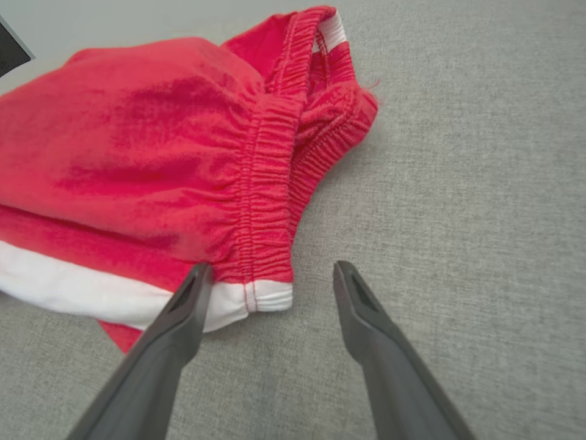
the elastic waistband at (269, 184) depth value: 11.4cm
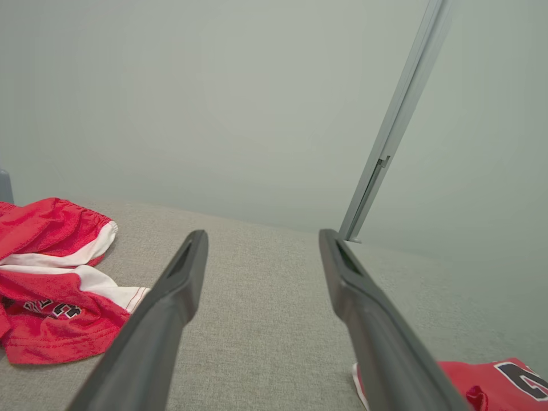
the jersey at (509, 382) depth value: 24.5cm
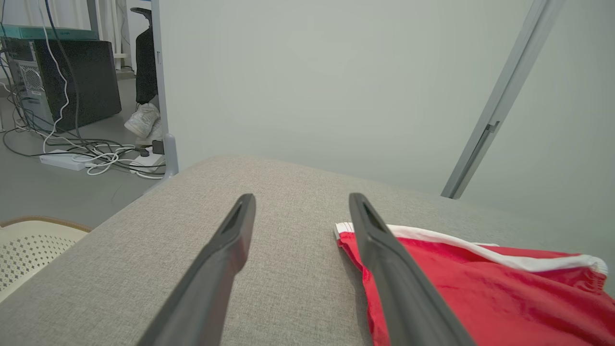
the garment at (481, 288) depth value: 23.9cm
